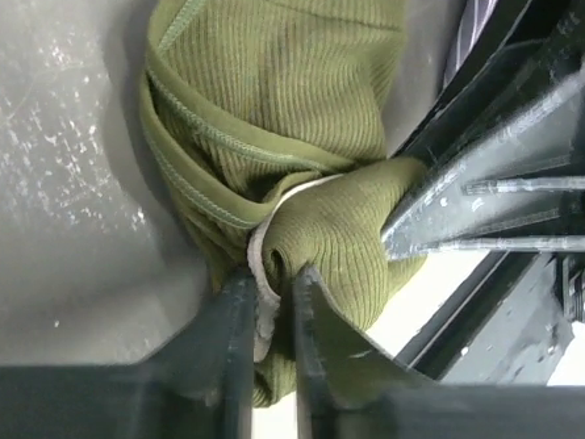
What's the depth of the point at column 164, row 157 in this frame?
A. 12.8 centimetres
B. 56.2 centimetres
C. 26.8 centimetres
A
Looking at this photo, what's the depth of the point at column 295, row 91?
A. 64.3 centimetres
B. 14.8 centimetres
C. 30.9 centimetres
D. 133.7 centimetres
B
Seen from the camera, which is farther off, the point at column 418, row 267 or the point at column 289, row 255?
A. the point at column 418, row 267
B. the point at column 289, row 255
A
